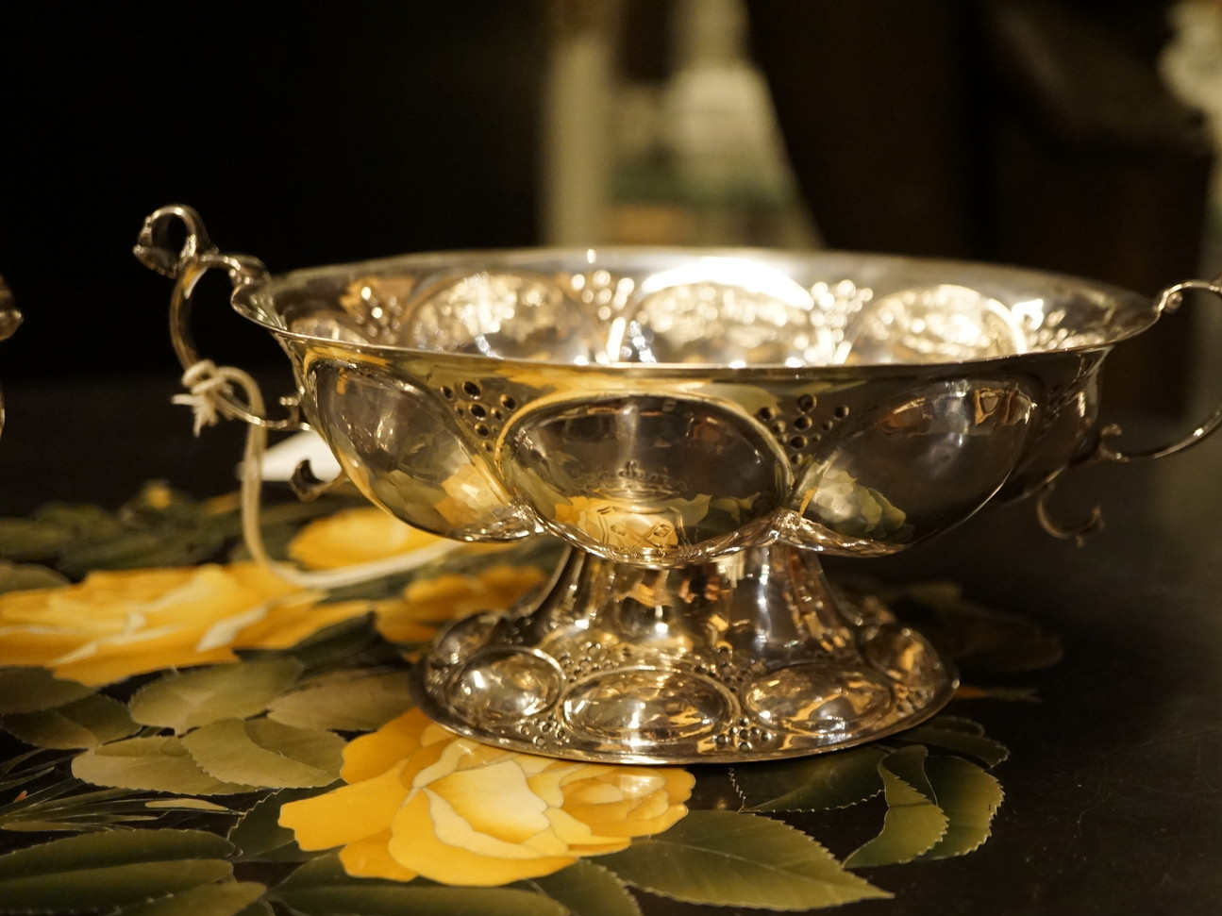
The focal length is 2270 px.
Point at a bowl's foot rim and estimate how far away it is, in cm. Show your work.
Location: (683, 668)
Edges: (415, 672), (945, 663)
Span in pixels = sqrt((945 - 415)^2 + (672 - 663)^2) = 530 px
Physical span: about 10.6 cm
Depth = focal length * physical span / span in pixels = 2270 * 10.6 / 530 = 45.4 cm
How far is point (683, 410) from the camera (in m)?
0.40
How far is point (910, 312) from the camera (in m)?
0.55
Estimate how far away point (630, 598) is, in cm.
45.5
